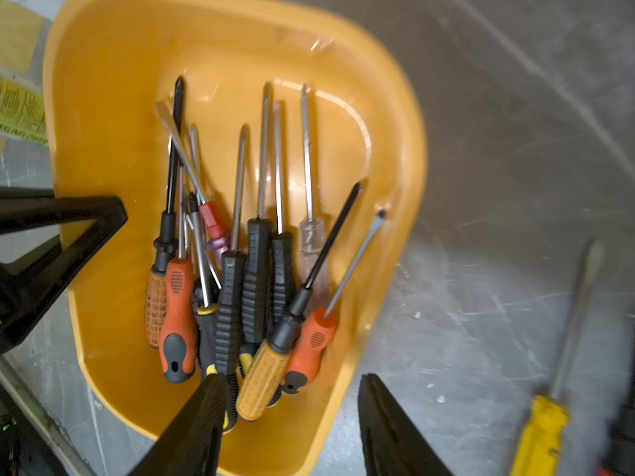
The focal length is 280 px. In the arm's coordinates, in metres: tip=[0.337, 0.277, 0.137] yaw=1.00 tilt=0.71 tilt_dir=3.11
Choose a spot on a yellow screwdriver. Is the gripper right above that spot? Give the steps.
Yellow screwdriver: pixel (540, 426)
Where the gripper would land: (334, 340)
Gap right in the picture: about 0.106 m
Gap up in the picture: about -0.043 m
Picture right, in the arm's axes = (cos(yaw), sin(yaw)) = (cos(1.00), sin(1.00)) = (0.540, 0.841)
Picture up, in the arm's axes = (-sin(yaw), cos(yaw)) = (-0.841, 0.540)
Move = gap right * picture right + gap up * picture up = 0.106 * (0.540, 0.841) + (-0.043) * (-0.841, 0.540) = (0.093, 0.066) m
New position = tip + move = (0.337, 0.277) + (0.093, 0.066) = (0.430, 0.343) m
Distance to move = sqrt(0.093^2 + 0.066^2) = 0.114 m
Lined up (within 0.02 m)? 0.114 >= 0.02, so no
